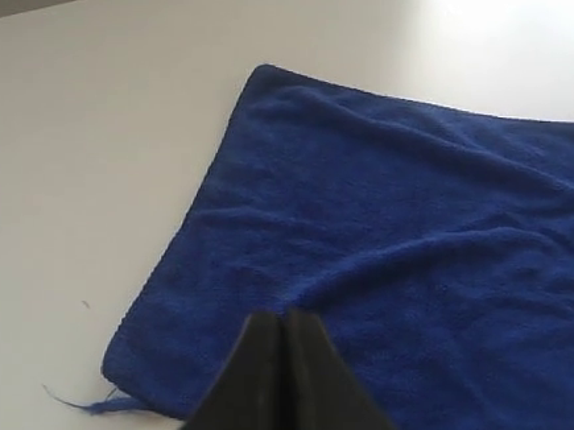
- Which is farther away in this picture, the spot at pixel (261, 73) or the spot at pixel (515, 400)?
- the spot at pixel (261, 73)
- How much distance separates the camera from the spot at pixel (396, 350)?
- 13.4 inches
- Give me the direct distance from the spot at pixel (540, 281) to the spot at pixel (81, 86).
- 15.0 inches
